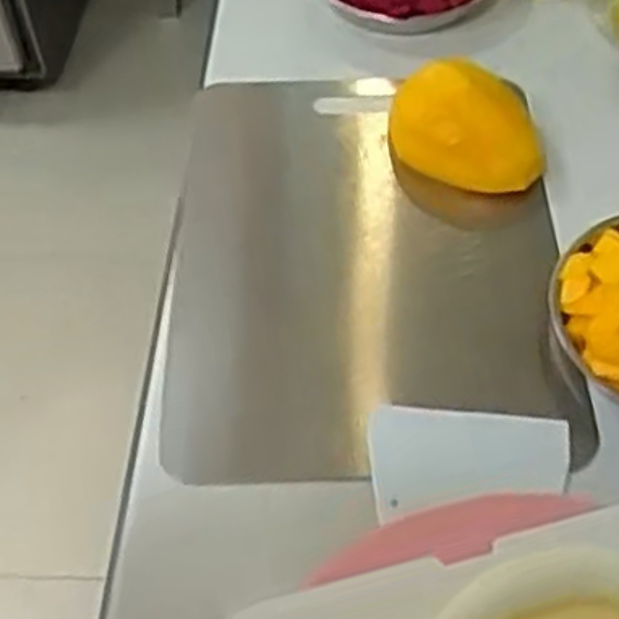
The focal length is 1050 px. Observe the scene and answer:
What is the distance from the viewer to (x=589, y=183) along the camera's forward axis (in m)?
0.857

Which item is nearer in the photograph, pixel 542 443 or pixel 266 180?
pixel 542 443

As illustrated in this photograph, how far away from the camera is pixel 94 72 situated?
249.6cm

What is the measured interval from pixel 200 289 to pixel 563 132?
36.4cm

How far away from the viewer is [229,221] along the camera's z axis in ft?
3.249

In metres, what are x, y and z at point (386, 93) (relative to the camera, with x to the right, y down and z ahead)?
(0.069, -0.195, 0.933)

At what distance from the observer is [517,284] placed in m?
0.833

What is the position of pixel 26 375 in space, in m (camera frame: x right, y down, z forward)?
(-0.527, 0.120, 1.993)

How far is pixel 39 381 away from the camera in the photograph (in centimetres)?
198.4

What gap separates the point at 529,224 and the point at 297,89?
24.6cm

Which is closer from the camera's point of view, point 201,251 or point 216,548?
point 216,548

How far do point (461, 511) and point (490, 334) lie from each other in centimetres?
30.8

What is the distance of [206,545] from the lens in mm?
697

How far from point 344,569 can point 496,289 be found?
0.365m

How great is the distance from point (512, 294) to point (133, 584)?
358 millimetres

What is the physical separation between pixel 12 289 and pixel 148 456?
1439 mm

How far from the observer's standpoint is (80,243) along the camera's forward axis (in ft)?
6.767

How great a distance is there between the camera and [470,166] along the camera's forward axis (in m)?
0.841

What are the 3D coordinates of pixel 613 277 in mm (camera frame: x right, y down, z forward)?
(216, -23, 741)

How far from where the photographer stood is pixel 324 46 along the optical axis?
99.6 centimetres
